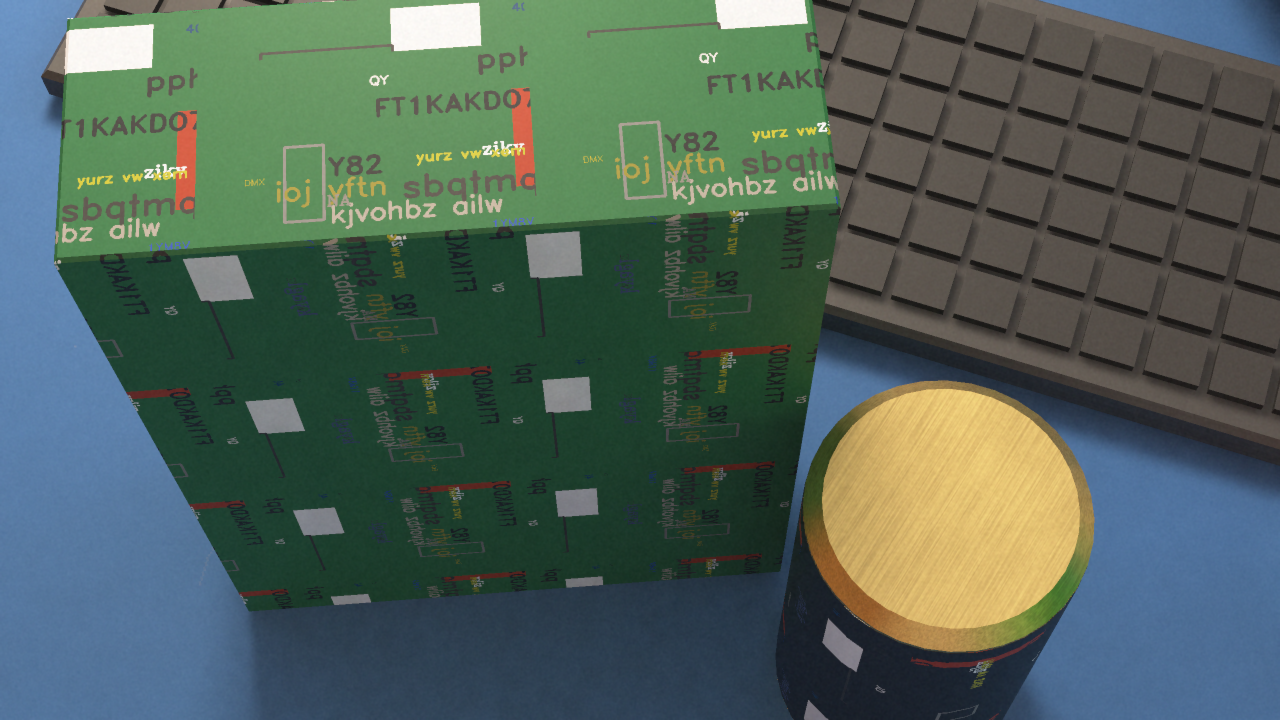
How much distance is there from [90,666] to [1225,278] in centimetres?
34.8

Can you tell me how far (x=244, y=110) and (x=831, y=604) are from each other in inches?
6.71

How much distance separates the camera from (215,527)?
1.684 ft

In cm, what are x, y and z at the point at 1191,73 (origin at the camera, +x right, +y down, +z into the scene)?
(17.2, -8.9, 63.0)

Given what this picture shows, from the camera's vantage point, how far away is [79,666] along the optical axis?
566 millimetres

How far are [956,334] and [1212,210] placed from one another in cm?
8.9

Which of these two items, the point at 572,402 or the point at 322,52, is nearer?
the point at 322,52

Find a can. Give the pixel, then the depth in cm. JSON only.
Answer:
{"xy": [930, 557], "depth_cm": 45.0}

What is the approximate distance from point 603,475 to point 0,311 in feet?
0.727

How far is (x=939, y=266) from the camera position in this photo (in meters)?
0.601

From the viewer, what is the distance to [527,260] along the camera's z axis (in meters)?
0.399

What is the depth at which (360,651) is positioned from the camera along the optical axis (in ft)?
1.863

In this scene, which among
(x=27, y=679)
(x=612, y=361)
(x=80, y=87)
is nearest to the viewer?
(x=80, y=87)

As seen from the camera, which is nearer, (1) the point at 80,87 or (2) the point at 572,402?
(1) the point at 80,87

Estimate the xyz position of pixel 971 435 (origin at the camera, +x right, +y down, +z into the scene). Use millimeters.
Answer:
(76, 17, 463)

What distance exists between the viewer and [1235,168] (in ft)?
2.020

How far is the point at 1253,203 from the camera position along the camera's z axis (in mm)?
612

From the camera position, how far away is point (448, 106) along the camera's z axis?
1.312 ft
